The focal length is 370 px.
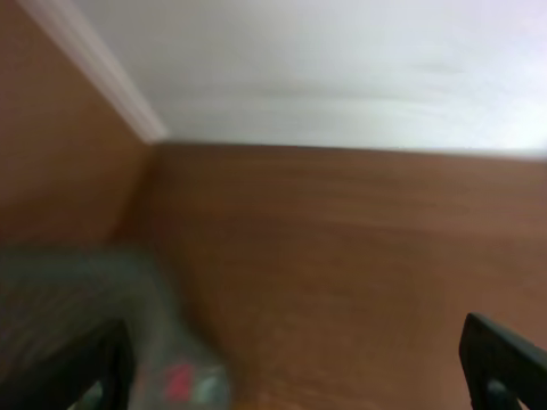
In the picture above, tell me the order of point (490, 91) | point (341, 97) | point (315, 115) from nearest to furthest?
1. point (490, 91)
2. point (341, 97)
3. point (315, 115)

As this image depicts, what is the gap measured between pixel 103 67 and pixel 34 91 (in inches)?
4.23

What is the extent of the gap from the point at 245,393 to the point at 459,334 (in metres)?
0.288

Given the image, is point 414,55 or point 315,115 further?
point 315,115

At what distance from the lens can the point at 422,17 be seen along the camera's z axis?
1.393 feet

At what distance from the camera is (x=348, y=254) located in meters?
0.548

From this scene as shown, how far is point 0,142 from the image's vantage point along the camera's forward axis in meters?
0.541

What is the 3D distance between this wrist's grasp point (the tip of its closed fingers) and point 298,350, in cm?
43.4

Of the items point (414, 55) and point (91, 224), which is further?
point (91, 224)

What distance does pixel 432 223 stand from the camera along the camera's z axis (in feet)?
1.765

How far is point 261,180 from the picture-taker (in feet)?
2.163

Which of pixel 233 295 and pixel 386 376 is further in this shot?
pixel 233 295

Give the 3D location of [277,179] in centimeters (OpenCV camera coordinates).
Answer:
(0.8, -4.5, 65.2)

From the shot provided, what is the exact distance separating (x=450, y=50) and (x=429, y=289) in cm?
31.5

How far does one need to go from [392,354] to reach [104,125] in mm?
614

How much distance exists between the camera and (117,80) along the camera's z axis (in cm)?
64.2

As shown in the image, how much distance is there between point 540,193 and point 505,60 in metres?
0.208

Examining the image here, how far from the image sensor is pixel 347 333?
1.613 ft

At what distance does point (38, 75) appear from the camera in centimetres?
57.4

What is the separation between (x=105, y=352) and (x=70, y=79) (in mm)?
651

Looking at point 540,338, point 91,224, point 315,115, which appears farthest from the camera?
point 91,224

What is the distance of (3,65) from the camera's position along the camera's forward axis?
529mm

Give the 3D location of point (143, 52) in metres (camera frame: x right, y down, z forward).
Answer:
(-0.198, -0.232, 0.576)

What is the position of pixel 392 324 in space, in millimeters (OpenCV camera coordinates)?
(159, 159, 483)

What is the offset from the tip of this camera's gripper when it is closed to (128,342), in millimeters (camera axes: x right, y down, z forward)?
(-43, 1, 2)

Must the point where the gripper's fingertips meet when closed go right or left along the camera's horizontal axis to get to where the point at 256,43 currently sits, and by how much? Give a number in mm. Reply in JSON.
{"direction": "left", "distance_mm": 28}

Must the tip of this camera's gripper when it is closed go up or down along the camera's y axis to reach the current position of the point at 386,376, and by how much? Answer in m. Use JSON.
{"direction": "down", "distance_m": 0.181}
